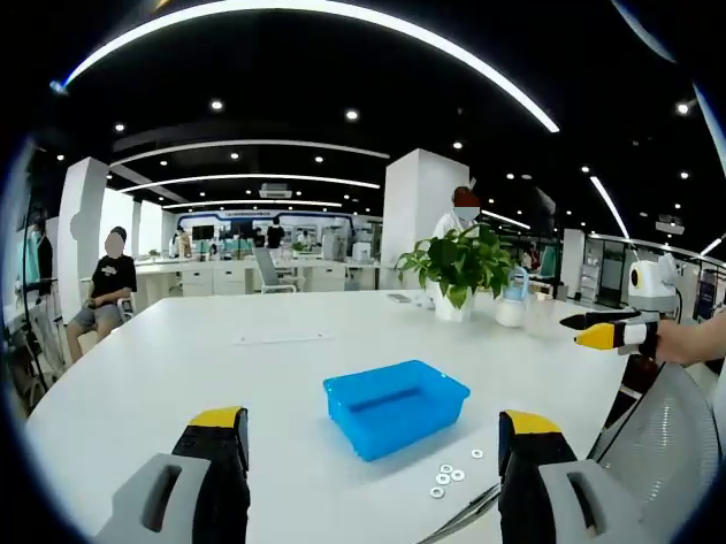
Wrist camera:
**Question:** Between the spot at pixel (409, 481) and the spot at pixel (213, 150), which is at greater depth?
**Answer:** spot at pixel (213, 150)

**Question:** Between the spot at pixel (410, 182) and the spot at pixel (237, 250), which is at greater depth?
**Answer:** spot at pixel (237, 250)

**Question:** Give the depth of the spot at pixel (305, 234) relative to the camera. I need it in m. Number only.
**Answer:** 5.20

**Question:** For the log: distance between the spot at pixel (409, 481) and the spot at pixel (237, 250)? I need it in m. Number only.
**Answer:** 5.40

**Question:** The spot at pixel (213, 179): more than 3 m from the lens or not?
**Answer:** yes

